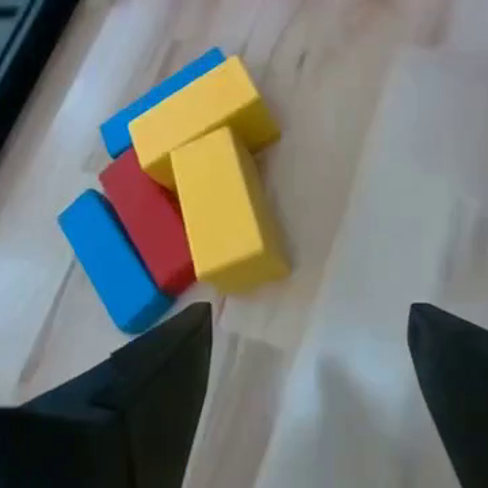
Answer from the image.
Question: If the image is given a quarter turn clockwise, would the blue block located at (136, 302) end up above or below the yellow block located at (220, 100)?
Answer: above

Question: If y coordinates were measured upward from the bottom edge of the photo, which of the yellow block located at (220, 100) or the red block located at (141, 198) would have the larger y?
Answer: the yellow block

Question: If the hand sits mid-frame, which side of it, right or left, has less room to spare because of the blue block located at (136, 302)?
Answer: left

Question: Using only one horizontal arrow key, which one, right or left, walks a crosshair from the red block located at (141, 198) onto the yellow block located at (220, 100)?
Answer: right

Question: If air were blown at the red block located at (141, 198) from the outside inward toward the photo's middle, which way would the red block located at (141, 198) be pushed, right or left?
Answer: right

Question: Plotting raw top-origin pixel (x, y) centers on a standard y-up chart, which point sits nearer the chart's top, the blue block located at (136, 302) or the red block located at (141, 198)?
Answer: the blue block

